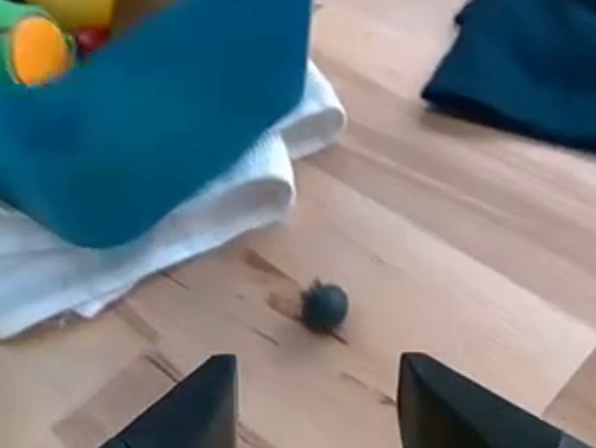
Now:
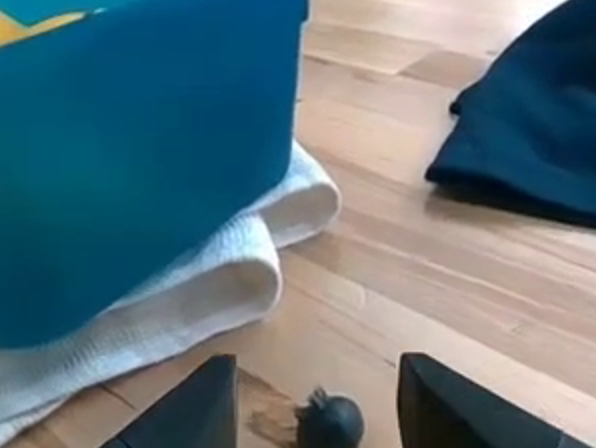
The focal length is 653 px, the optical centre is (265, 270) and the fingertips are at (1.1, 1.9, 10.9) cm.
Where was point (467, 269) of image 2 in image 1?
[445, 179]
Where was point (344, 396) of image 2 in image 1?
[336, 285]
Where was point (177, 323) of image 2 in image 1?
[216, 224]
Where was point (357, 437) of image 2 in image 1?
[342, 316]
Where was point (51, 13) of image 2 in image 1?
out of view
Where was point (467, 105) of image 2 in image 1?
[468, 18]
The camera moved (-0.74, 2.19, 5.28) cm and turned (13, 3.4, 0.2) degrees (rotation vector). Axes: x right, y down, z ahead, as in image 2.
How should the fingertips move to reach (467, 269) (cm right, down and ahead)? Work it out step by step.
Match in image 1: (445, 179)
Lens distortion: small
Corrected for the turn = (445, 179) rotated by (-13, -3.4, -0.2) degrees = (403, 328)
Disparity in x = 403 - 467 = -64 px
Pixels from centre = 403 - 265 = 138 px
Depth = (focal length * move right - pixels from centre * move ahead) / disparity = (653 * (-0.74) - 138 * 5.28) / (-64) = (-483.22 - 728.64) / (-64) = -1211.86 / (-64) = 18.9 cm
Right of the camera = (x - centre x) * depth / focal length = (467 - 265) * 18.9 / 653 = 5.8 cm
Down from the camera = (y - centre y) * depth / focal length = (269 - 270) * 18.9 / 653 = 0.0 cm
Offset = (right, down, depth) - fingertips = (5.8, 0.0, 18.9) - (1.1, 1.9, 10.9) = (4.7, -1.9, 8.0) cm
Would the fingertips close on that exact spot? no
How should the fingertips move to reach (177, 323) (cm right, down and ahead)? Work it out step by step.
Match in image 1: (216, 224)
Lens distortion: small
Corrected for the turn = (216, 224) rotated by (-13, -3.4, -0.2) degrees = (176, 374)
Disparity in y = 374 - 323 = 51 px
Pixels from centre = 374 - 270 = 104 px
Depth = (focal length * move down - pixels from centre * move ahead) / disparity = (653 * 2.19 - 104 * 5.28) / 51 = (1430.07 - 549.12) / 51 = 880.95 / 51 = 17.3 cm
Right of the camera = (x - centre x) * depth / focal length = (177 - 265) * 17.3 / 653 = -2.3 cm
Down from the camera = (y - centre y) * depth / focal length = (323 - 270) * 17.3 / 653 = 1.4 cm
Offset = (right, down, depth) - fingertips = (-2.3, 1.4, 17.3) - (1.1, 1.9, 10.9) = (-3.4, -0.5, 6.4) cm
Would the fingertips close on that exact spot? no
